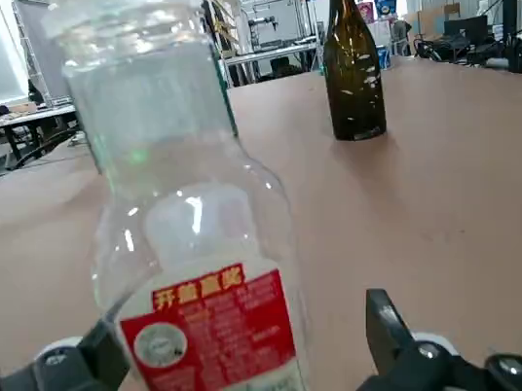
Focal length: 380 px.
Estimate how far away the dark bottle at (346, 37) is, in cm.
57.0
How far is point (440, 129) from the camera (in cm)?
55.9
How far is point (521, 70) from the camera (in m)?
0.850
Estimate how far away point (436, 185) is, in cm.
38.6
